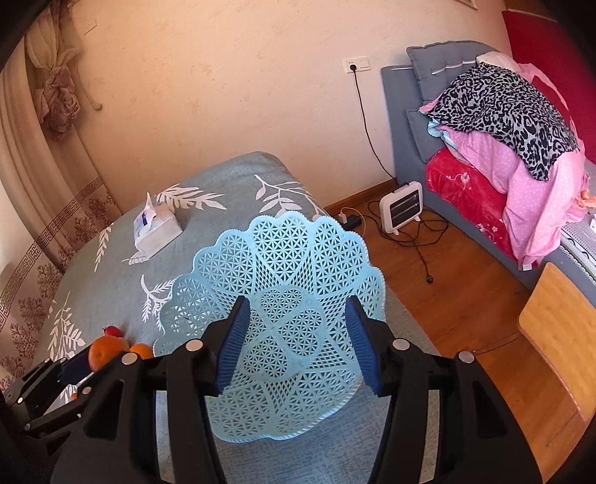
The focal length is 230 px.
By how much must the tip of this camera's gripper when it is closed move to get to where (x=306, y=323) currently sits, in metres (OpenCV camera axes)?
(0.009, 0.038, 0.077)

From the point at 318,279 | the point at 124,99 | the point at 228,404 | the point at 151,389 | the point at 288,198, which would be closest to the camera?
the point at 151,389

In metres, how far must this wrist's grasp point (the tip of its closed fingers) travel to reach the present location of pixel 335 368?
0.071

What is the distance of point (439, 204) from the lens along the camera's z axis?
1.161 m

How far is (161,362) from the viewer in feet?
0.225

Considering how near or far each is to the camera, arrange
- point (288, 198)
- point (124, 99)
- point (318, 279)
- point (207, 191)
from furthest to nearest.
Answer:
point (124, 99) → point (207, 191) → point (288, 198) → point (318, 279)

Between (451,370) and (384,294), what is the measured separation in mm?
81

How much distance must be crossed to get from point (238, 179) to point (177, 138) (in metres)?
0.757

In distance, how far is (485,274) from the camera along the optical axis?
866mm

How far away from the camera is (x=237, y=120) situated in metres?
1.006

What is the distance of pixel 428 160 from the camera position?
1134 millimetres

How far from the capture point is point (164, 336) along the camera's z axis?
0.190 metres

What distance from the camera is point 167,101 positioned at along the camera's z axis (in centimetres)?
82.4

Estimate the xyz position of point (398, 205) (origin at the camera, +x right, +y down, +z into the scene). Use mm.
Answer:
(553, -211, 1135)

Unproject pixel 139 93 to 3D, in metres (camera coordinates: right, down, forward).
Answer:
(-0.763, -0.738, 0.736)

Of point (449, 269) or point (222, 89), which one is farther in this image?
point (449, 269)

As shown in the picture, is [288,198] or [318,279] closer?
[318,279]

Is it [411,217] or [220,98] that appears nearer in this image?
[220,98]

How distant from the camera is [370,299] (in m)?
0.161

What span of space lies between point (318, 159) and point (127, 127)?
1.084 m

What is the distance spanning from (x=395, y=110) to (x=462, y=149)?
490 millimetres

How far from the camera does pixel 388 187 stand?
152.1 cm

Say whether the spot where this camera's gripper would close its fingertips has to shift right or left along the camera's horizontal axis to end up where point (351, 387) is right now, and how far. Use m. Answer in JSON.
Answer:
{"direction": "right", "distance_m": 0.032}

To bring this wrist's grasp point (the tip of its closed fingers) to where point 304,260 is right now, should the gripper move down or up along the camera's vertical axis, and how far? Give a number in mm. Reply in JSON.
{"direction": "up", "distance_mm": 20}

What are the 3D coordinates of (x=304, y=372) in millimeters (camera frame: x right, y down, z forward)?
(7, 110, 175)

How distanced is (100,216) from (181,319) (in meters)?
1.174

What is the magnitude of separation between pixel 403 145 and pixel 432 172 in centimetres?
28.8
